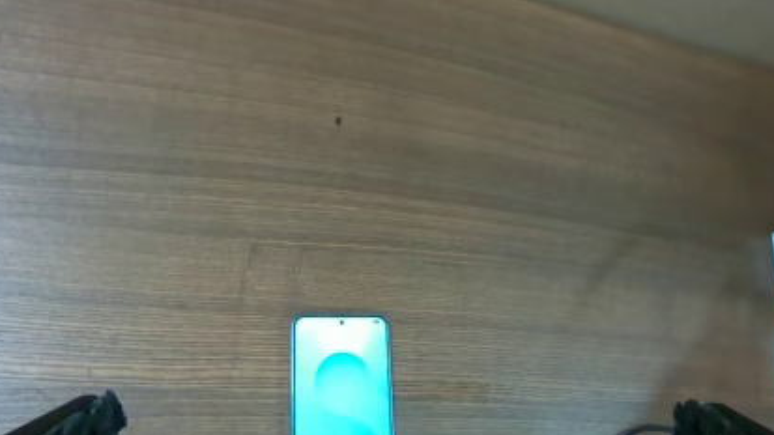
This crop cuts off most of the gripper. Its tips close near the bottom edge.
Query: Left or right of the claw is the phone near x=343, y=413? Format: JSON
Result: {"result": "left"}
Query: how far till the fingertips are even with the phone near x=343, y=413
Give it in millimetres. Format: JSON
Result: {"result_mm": 239}
